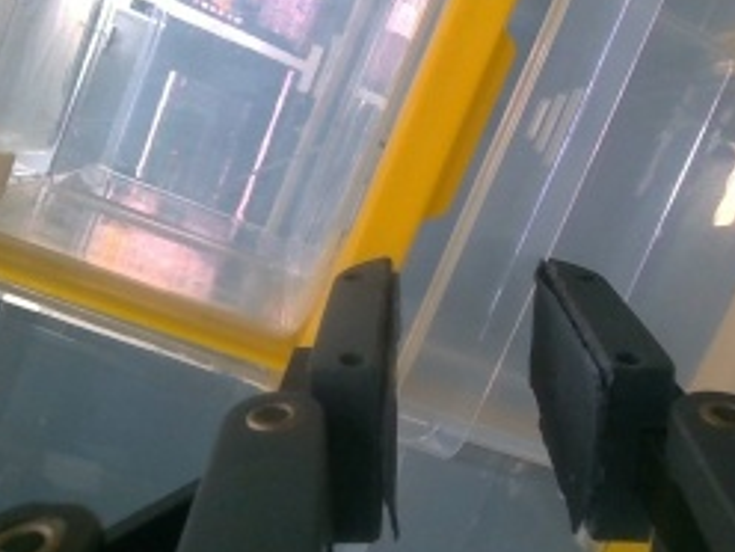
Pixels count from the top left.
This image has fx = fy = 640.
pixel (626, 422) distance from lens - 2.7in
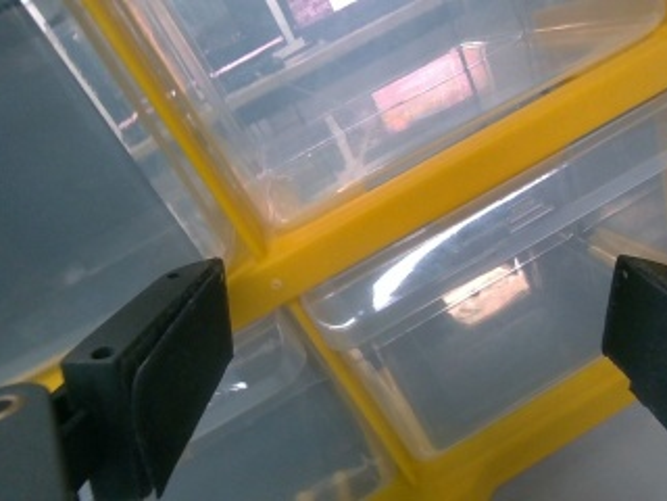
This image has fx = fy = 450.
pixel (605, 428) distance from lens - 5.9in
